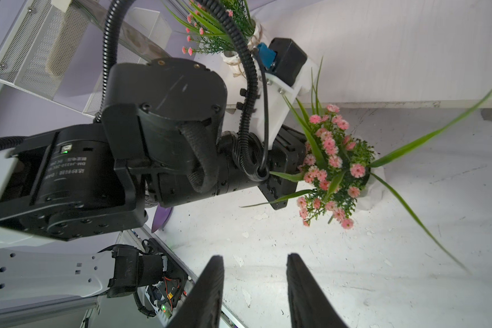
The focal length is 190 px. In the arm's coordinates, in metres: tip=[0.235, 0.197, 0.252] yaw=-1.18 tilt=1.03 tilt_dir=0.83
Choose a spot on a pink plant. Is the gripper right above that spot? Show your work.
Pink plant: at (357, 168)
Going straight down, the gripper lands at: (350, 256)
Offset right in the picture: about 0.045 m
Offset up in the picture: about 0.070 m
Picture right, in the arm's axes = (cos(yaw), sin(yaw)) = (cos(-1.18), sin(-1.18)) = (0.381, -0.925)
Picture up, in the arm's axes = (-sin(yaw), cos(yaw)) = (0.925, 0.381)
Move = offset right * picture right + offset up * picture up = 0.045 * (0.381, -0.925) + 0.070 * (0.925, 0.381) = (0.082, -0.015) m
Target = tip + move = (0.235, 0.197) + (0.082, -0.015) = (0.317, 0.182) m
Distance to move = sqrt(0.082^2 + (-0.015)^2) = 0.083 m
Lined up (within 0.02 m)? 0.083 >= 0.02, so no
